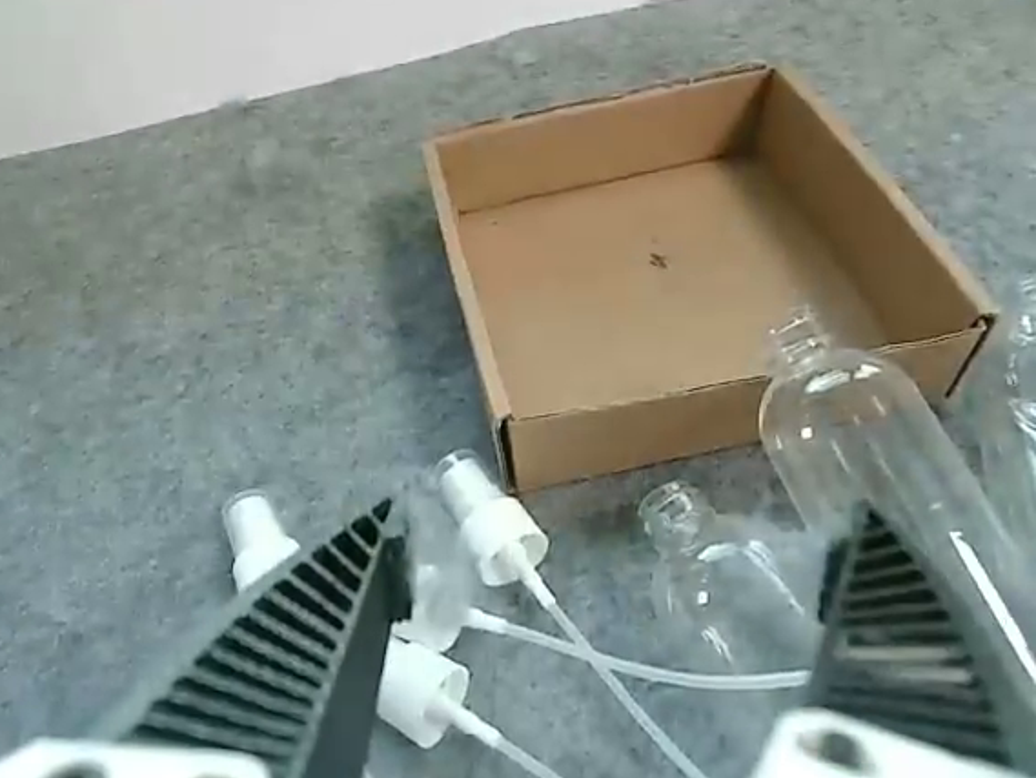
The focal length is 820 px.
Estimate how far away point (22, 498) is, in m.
0.294
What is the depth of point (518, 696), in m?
0.228
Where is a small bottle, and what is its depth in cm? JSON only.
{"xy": [731, 616], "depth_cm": 23.4}
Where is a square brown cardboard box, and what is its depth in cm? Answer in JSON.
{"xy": [632, 237], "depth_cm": 33.5}
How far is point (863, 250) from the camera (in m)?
0.293
